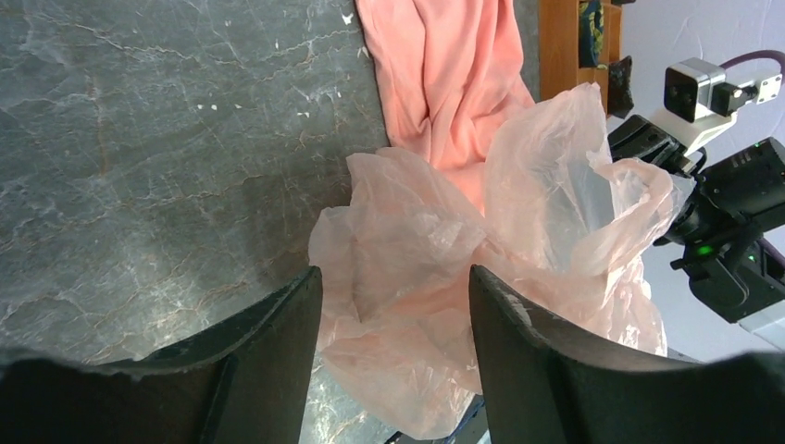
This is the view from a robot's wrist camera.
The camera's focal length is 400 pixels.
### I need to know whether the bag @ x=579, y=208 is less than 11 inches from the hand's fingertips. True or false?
true

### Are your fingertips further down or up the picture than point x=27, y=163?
down

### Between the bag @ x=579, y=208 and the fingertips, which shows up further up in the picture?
the bag @ x=579, y=208

